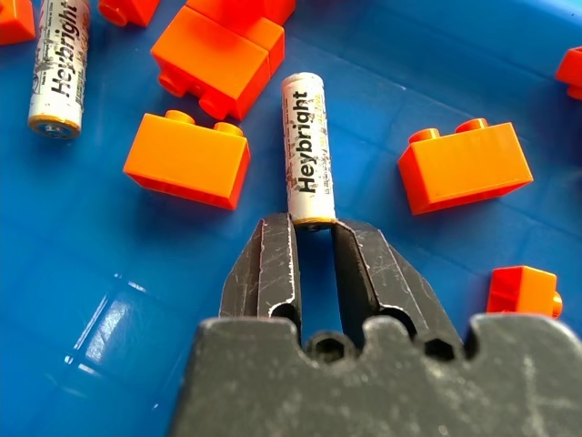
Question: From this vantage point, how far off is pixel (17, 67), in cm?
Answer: 12.0 cm

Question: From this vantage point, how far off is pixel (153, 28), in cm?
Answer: 12.3 cm

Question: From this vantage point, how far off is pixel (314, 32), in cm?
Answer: 12.4 cm

